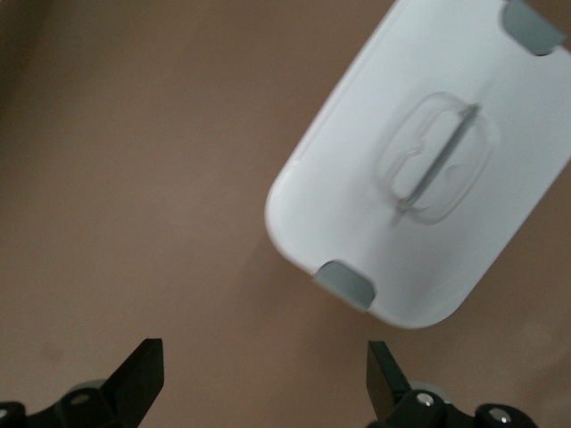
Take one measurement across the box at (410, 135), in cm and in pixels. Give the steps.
True size ≈ 24.2 cm
Edges: (337, 84), (527, 217)
Size in the image = √((527 − 337)² + (217 − 84)²) = 232 px
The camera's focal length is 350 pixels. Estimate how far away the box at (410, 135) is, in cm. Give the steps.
Distance = focal length × true size ÷ size in the image = 350 × 24.2 ÷ 232 = 36.5 cm
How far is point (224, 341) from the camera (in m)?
0.518
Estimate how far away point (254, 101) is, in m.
0.475
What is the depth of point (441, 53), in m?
0.330
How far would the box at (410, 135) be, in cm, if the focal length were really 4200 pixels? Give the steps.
Distance = focal length × true size ÷ size in the image = 4200 × 24.2 ÷ 232 = 438.1 cm
